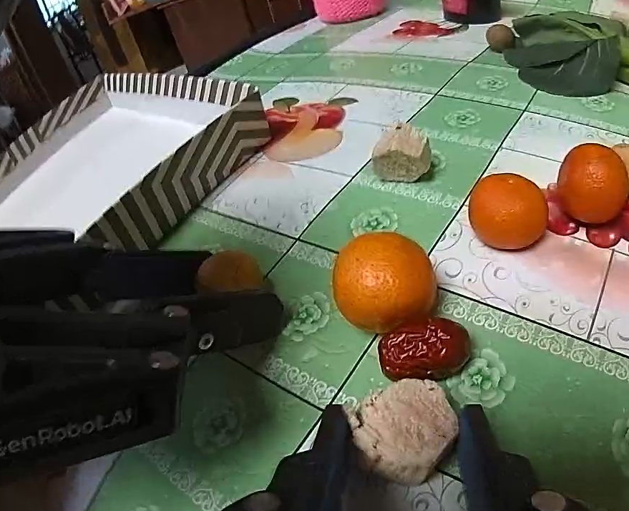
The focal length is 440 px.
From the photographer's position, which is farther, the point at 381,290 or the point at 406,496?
the point at 381,290

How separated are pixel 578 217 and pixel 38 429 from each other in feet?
0.60

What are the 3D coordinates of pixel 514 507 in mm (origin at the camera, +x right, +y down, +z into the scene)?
(36, 47, 66)

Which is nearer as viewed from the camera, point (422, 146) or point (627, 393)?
point (627, 393)

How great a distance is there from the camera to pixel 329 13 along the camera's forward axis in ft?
1.40

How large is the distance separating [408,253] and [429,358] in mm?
33

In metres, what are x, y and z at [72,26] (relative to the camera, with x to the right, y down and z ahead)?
(-2.362, -2.181, 3.312)

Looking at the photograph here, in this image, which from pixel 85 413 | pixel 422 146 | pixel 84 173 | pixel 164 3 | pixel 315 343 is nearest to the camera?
pixel 85 413

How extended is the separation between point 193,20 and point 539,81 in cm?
150.5

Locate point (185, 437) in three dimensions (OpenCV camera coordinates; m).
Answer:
(-0.047, 0.061, 0.140)

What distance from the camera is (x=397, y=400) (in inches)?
4.46

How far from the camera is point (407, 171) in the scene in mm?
197

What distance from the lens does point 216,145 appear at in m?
0.23

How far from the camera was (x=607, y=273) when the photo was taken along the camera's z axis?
138 millimetres

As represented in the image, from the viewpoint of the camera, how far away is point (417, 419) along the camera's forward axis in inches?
4.27

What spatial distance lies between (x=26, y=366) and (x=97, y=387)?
0.02 metres

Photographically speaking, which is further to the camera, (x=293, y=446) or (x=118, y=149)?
(x=118, y=149)

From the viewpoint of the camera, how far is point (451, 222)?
0.18 metres

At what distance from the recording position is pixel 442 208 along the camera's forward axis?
0.610 feet

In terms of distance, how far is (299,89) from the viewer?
1.036ft

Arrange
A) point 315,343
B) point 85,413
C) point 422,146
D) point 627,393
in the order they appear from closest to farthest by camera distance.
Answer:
1. point 85,413
2. point 627,393
3. point 315,343
4. point 422,146

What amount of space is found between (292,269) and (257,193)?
63 mm

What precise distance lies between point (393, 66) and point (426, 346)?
0.817 ft
